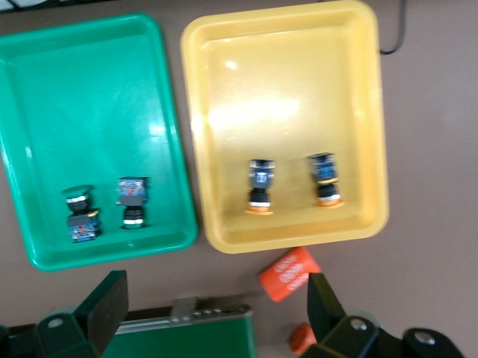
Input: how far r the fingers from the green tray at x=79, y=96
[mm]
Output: 399
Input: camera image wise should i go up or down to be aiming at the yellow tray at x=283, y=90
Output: up
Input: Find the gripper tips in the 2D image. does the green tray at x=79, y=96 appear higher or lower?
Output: higher
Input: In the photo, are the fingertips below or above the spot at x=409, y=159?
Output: below
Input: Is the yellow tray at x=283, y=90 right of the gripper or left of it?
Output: right
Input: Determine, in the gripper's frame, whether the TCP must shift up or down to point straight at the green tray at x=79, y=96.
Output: up
